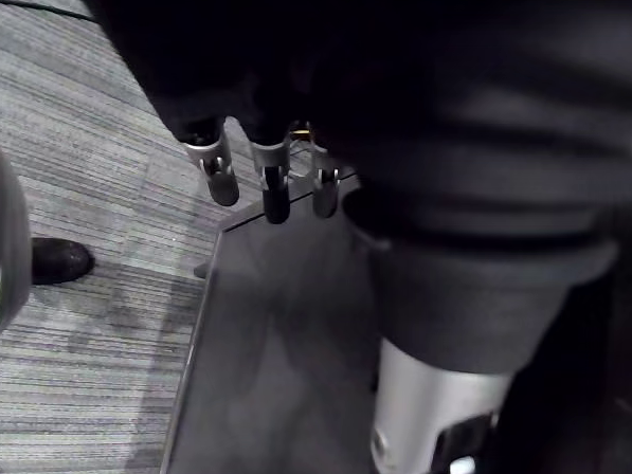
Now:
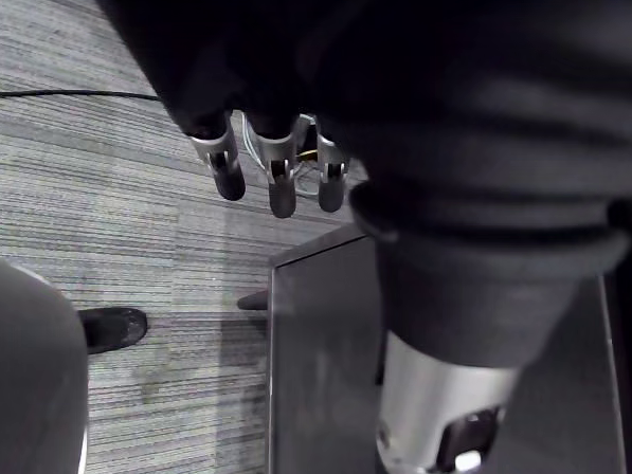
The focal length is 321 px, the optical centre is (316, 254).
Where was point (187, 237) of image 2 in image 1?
[154, 190]
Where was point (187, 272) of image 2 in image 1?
[146, 226]
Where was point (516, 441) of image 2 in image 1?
hidden
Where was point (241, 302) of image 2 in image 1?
[198, 269]
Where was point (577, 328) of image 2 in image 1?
hidden
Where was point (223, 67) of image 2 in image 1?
on the gripper
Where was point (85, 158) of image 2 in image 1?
[60, 82]
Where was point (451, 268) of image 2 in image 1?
on the gripper
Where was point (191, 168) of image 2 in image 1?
hidden
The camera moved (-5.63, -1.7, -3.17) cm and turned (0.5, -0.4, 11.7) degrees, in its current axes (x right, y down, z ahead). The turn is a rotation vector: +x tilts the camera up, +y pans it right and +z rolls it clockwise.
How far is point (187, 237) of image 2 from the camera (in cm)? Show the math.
Same point in image 1: (154, 190)
Lens distortion: small
With the camera's turn undone = (154, 190) rotated by (-0.5, 0.4, -11.7) degrees = (148, 227)
Parallax in x = 148 - 187 = -39 px
Pixels from centre = 148 - 316 = -168 px
Depth = (focal length * move right - pixels from centre * move ahead) / parallax = (321 * (-5.63) - (-168) * (-3.17)) / (-39) = (-1807.23 - 532.56) / (-39) = -2339.79 / (-39) = 60.0 cm
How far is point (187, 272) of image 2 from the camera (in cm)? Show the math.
Same point in image 1: (146, 226)
Lens distortion: small
With the camera's turn undone = (146, 226) rotated by (-0.5, 0.4, -11.7) degrees = (147, 264)
Parallax in x = 147 - 187 = -40 px
Pixels from centre = 147 - 316 = -169 px
Depth = (focal length * move right - pixels from centre * move ahead) / parallax = (321 * (-5.63) - (-169) * (-3.17)) / (-40) = (-1807.23 - 535.73) / (-40) = -2342.96 / (-40) = 58.6 cm
